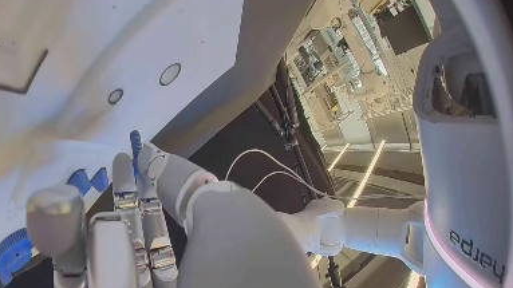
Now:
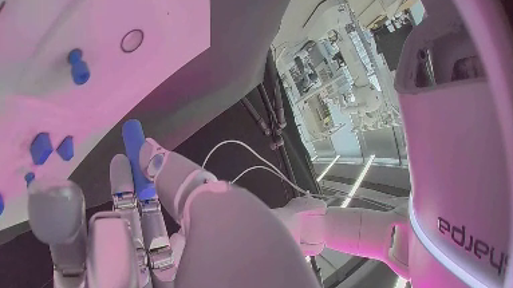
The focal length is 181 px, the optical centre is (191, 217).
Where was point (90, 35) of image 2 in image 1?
[131, 74]
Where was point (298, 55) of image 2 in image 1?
[301, 45]
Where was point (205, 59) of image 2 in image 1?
[228, 75]
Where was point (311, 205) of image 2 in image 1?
[330, 208]
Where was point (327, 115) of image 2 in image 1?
[335, 104]
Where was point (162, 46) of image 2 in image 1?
[194, 73]
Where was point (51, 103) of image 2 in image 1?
[89, 142]
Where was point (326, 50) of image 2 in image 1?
[330, 37]
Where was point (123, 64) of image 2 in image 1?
[160, 97]
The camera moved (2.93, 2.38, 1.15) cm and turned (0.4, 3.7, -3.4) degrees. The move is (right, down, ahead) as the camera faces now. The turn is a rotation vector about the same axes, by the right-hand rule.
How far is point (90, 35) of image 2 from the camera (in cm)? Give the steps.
Same point in image 1: (131, 74)
Lens distortion: too large to triangulate
Depth ≈ 9.2 cm
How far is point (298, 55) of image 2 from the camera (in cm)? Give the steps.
Same point in image 1: (301, 45)
Lens distortion: too large to triangulate
Depth ≈ 258.7 cm
